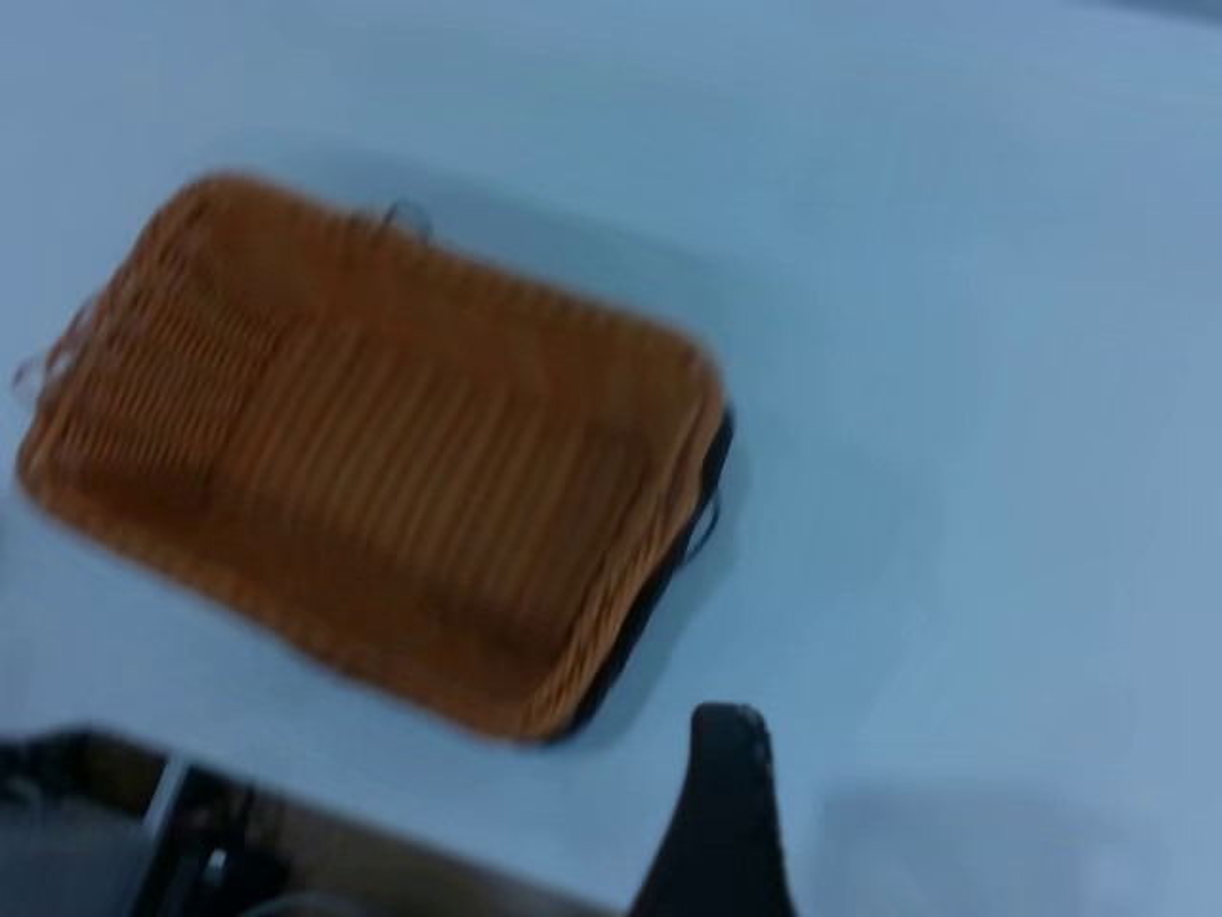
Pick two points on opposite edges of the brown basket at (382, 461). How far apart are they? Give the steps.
True size ~ 18.5 cm
Opposite edges: (284, 637), (453, 252)
Size in the image = sqrt((453 - 284)**2 + (637 - 252)**2) = 420 px
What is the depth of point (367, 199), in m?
0.651
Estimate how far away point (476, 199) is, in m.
0.640
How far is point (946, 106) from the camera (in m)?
0.606
